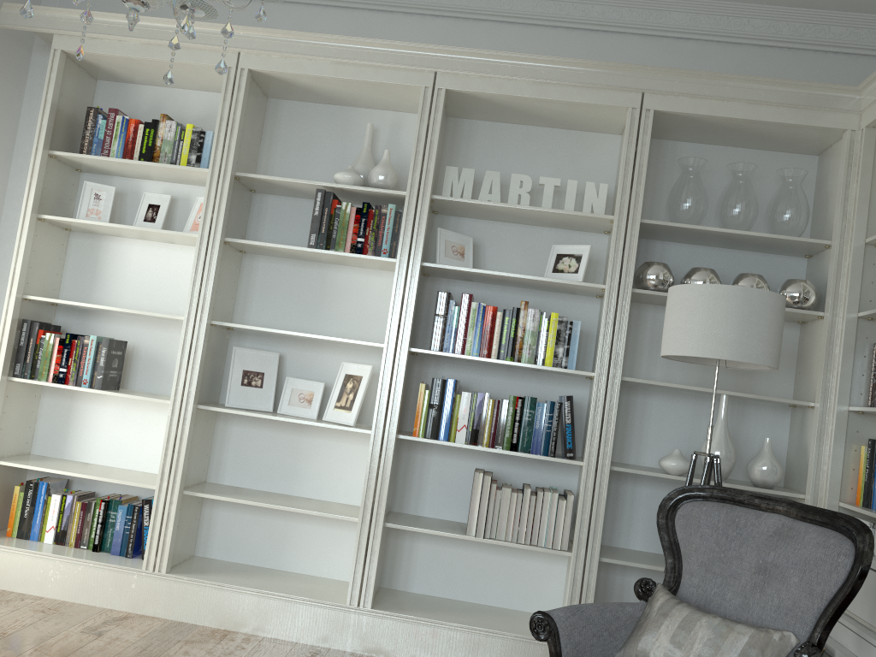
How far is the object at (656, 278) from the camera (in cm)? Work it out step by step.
Opposite edges: (634, 278), (673, 278)
Real span ≈ 18.6 cm
Apparent span = 673 - 634 = 39 px
Focal length ≈ 760 px
Depth = focal length * real span / apparent span = 760 * 18.6 / 39 = 362.5 cm
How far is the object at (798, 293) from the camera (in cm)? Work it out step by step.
Opposite edges: (779, 292), (817, 293)
Real span ≈ 17.1 cm
Apparent span = sqrt((817 - 779)^2 + (293 - 292)^2) = 38 px
Depth = focal length * real span / apparent span = 760 * 17.1 / 38 = 342.0 cm
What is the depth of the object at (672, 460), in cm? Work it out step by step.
Opposite edges: (667, 455), (685, 474)
Real span ≈ 12.2 cm
Apparent span = sqrt((685 - 667)^2 + (474 - 455)^2) = 26 px
Depth = focal length * real span / apparent span = 760 * 12.2 / 26 = 356.6 cm
